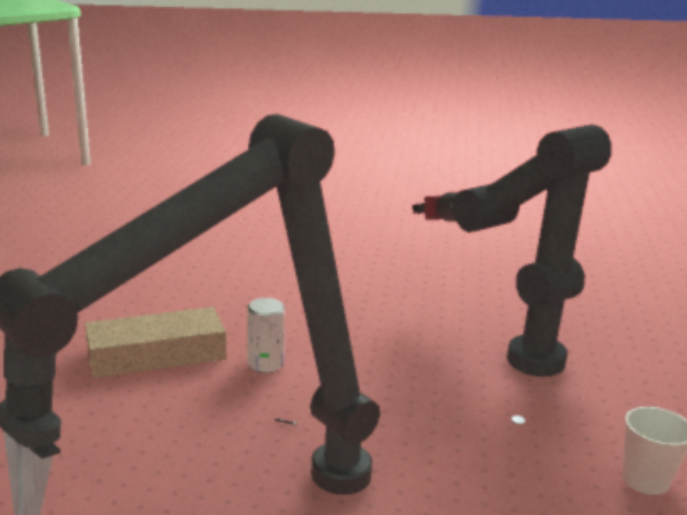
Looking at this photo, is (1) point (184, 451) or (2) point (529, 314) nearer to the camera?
(1) point (184, 451)

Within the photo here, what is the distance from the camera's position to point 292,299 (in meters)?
1.744

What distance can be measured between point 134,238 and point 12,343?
15.9cm

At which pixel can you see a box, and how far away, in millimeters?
(156, 341), 1445 millimeters

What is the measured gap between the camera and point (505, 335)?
1652 millimetres

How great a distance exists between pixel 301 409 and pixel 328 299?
398 mm

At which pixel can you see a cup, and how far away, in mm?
(654, 458), 1209 mm

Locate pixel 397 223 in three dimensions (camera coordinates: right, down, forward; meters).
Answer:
(0.134, -0.085, 2.156)

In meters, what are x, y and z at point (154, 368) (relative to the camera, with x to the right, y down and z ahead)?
(-0.339, 0.200, 1.465)

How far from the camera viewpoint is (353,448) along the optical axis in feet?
3.878

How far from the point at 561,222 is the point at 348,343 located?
500mm

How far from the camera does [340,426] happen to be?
1141mm

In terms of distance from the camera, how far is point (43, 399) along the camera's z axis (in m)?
0.814

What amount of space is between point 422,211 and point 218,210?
83.7cm

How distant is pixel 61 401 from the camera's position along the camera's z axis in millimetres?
1359

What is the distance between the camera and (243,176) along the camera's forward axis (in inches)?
35.19

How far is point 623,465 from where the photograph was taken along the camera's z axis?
1263mm

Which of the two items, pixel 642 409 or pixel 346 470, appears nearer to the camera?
pixel 346 470

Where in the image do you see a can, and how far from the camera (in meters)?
[265, 335], 1.440 meters

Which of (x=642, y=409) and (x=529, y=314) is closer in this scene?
(x=642, y=409)
